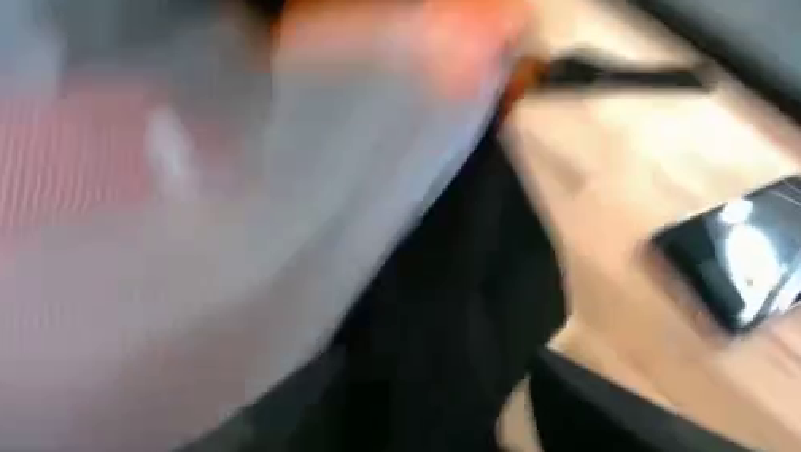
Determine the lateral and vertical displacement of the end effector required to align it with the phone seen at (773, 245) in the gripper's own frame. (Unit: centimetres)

right by 21.8 cm, down by 3.1 cm

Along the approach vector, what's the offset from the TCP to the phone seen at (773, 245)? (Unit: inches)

7.9 in

